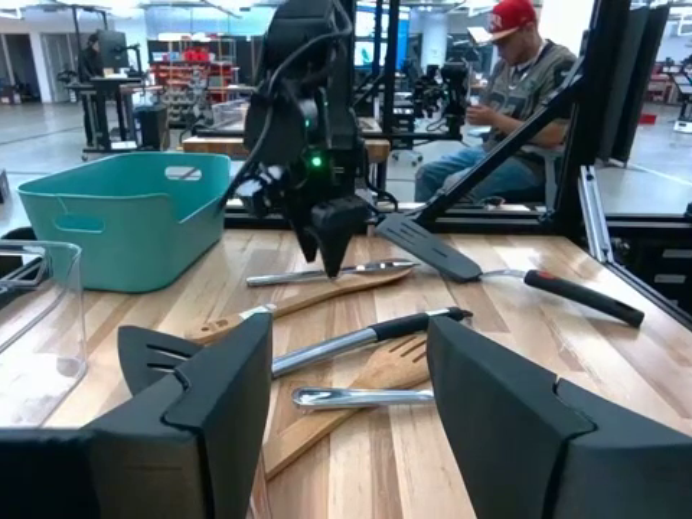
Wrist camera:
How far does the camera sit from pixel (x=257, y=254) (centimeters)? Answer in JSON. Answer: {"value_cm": 68.0}
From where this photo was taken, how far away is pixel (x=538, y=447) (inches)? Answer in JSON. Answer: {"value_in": 2.6}
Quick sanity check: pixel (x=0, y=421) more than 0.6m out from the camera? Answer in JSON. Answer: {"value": false}
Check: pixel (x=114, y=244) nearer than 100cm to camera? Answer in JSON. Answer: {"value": true}
